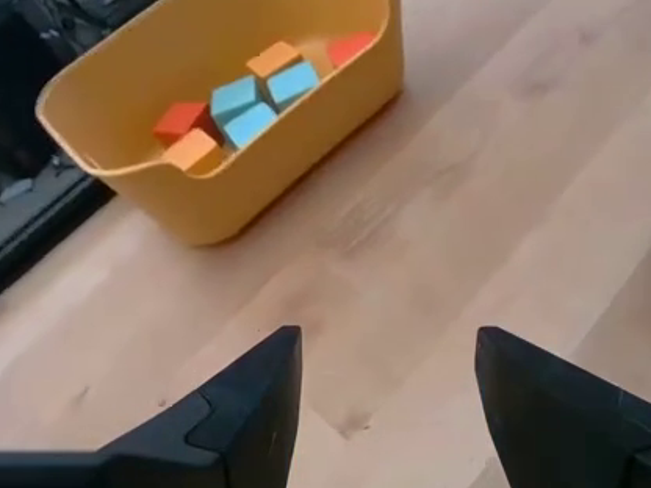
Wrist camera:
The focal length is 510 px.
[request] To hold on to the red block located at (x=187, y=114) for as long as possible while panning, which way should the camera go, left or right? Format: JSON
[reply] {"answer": "left"}
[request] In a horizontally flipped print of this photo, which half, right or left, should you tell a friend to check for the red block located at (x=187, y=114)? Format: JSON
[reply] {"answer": "right"}
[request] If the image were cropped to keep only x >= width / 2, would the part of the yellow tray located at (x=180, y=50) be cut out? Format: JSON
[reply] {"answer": "yes"}
